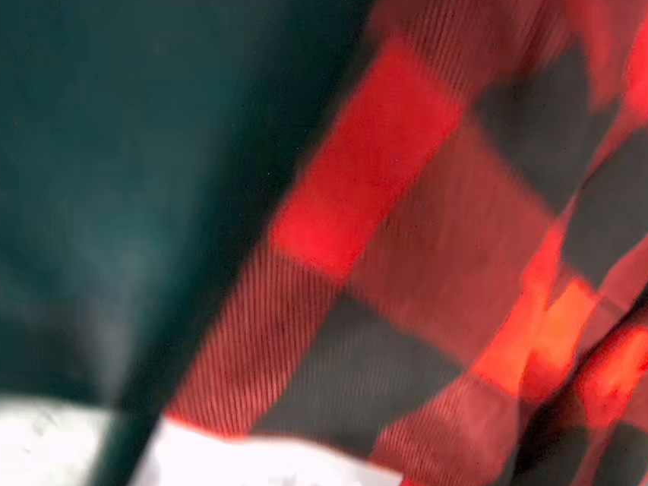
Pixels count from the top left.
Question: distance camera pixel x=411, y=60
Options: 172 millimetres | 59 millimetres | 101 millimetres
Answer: 101 millimetres

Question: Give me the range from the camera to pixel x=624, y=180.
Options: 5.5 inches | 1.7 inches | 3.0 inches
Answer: 5.5 inches

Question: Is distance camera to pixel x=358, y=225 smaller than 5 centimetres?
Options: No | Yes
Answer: No

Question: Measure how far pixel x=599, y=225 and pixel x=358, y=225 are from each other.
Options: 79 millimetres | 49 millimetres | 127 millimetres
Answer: 79 millimetres

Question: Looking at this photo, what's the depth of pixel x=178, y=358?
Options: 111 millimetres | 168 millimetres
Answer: 111 millimetres

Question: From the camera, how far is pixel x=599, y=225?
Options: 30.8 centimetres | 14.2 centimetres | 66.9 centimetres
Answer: 14.2 centimetres

